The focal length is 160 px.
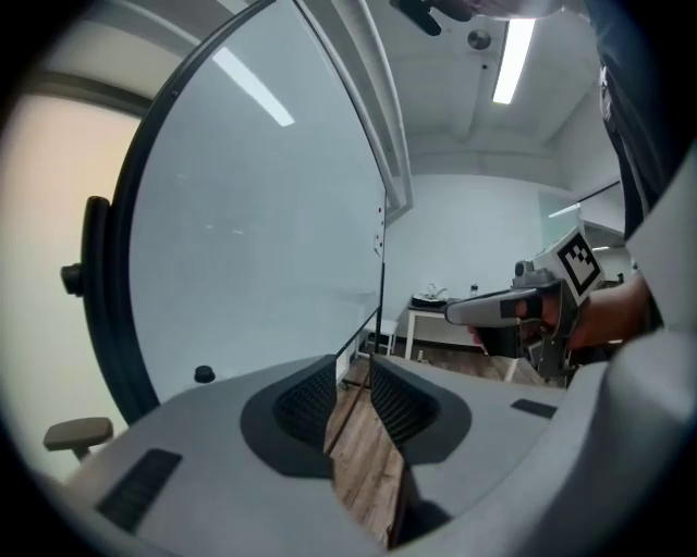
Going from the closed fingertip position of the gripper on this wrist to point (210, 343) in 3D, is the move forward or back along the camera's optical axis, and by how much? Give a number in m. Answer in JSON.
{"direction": "forward", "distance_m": 0.036}

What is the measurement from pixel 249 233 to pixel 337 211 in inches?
11.37

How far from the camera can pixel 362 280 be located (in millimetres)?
723

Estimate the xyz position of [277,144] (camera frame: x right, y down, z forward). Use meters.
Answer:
(-0.118, -0.211, 0.207)

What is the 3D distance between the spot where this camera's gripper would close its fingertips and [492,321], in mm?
136

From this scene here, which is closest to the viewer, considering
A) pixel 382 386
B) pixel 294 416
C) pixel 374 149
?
pixel 294 416

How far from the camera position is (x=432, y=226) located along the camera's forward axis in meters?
2.111

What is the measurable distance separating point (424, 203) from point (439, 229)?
0.429 meters

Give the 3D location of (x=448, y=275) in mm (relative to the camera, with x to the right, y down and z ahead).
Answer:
(1326, -3, 2053)

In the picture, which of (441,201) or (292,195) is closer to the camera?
(292,195)

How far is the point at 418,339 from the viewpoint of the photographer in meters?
2.282

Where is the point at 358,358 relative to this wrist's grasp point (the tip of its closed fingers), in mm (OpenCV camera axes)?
(88, 953, 1762)

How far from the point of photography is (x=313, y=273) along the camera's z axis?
0.349 metres

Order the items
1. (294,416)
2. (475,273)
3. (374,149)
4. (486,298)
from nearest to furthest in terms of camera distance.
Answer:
(294,416), (486,298), (374,149), (475,273)

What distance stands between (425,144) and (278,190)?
2.984 metres

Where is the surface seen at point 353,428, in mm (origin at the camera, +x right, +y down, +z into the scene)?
(17, 1096, 930)

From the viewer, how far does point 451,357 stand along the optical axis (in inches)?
74.93

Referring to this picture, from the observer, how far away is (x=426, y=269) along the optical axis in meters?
2.164

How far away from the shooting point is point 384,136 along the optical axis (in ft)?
6.726

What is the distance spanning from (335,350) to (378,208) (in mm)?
819

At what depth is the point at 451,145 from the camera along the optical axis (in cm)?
190.6

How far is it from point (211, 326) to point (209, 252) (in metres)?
0.083

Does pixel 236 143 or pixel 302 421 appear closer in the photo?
pixel 302 421

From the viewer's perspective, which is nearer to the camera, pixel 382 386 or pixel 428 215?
pixel 382 386

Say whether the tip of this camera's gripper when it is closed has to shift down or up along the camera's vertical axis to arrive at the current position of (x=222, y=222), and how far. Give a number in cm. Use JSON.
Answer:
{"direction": "up", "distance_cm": 11.5}

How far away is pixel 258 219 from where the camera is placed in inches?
8.06

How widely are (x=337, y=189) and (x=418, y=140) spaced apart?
2806 millimetres
